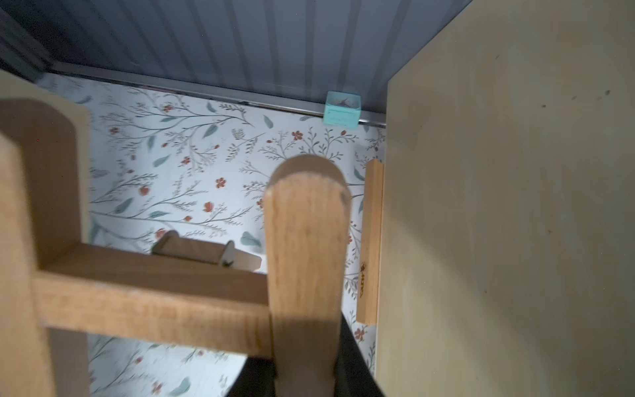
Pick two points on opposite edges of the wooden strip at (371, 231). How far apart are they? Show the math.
Actual size ≈ 19.1 cm
Edge pixels: (366, 323), (375, 159)
Size in the image = √((375 - 366)² + (323 - 159)²) = 164 px
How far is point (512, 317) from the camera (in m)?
0.150
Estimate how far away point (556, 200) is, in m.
0.139
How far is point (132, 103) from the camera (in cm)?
40.7
